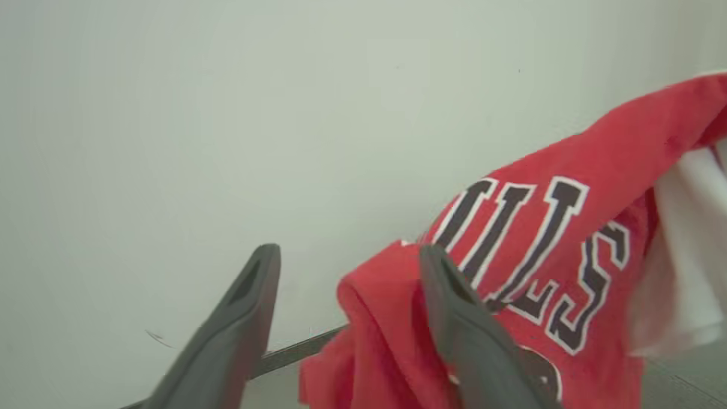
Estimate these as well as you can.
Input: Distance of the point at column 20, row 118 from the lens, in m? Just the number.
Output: 0.456
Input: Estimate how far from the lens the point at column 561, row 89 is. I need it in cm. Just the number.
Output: 94.3
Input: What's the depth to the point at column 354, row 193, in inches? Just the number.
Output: 29.4
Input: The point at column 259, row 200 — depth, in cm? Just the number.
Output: 65.5
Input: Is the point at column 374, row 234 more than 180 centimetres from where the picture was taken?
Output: no
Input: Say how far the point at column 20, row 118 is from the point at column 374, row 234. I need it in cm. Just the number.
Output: 61.7
